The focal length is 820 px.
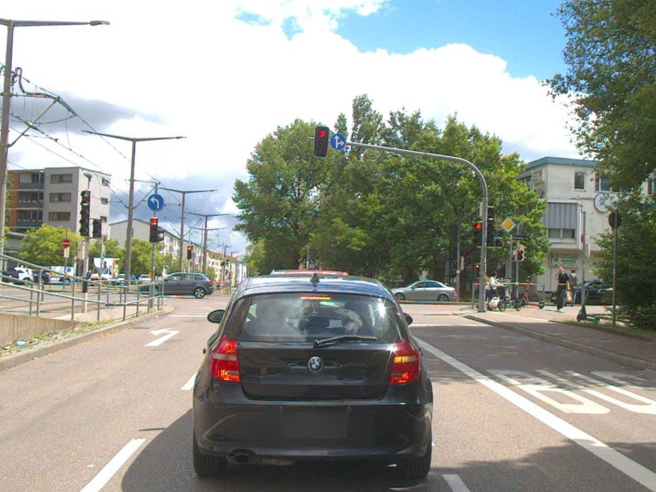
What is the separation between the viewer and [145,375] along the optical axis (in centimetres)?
1123

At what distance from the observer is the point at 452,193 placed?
190 feet

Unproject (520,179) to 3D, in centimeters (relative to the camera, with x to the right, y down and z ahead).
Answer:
(1600, -528, 6792)

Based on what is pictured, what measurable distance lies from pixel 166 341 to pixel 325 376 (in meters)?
11.9

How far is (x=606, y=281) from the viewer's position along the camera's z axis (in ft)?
75.4

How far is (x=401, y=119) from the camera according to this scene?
71770 millimetres

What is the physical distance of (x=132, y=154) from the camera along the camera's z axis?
52664 mm

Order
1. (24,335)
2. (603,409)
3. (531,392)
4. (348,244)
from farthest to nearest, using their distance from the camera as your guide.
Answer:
(348,244) → (24,335) → (531,392) → (603,409)

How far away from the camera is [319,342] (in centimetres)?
527

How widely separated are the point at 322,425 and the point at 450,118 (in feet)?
226

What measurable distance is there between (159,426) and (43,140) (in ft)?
76.5

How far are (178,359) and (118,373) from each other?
6.57 ft

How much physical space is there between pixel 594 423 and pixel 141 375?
20.0 feet

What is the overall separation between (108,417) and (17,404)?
1302 mm

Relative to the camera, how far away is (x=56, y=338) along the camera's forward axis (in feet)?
49.7

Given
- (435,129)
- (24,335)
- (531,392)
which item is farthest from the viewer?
(435,129)

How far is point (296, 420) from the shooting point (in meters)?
5.18

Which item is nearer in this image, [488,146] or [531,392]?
[531,392]

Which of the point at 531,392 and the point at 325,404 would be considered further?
the point at 531,392

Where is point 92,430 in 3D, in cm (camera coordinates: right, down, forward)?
(-215, 160, 742)

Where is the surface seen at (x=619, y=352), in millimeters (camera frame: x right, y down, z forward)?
(5216, 1817, 14542)

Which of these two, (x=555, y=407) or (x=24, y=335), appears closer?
(x=555, y=407)

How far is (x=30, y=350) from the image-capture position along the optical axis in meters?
13.0
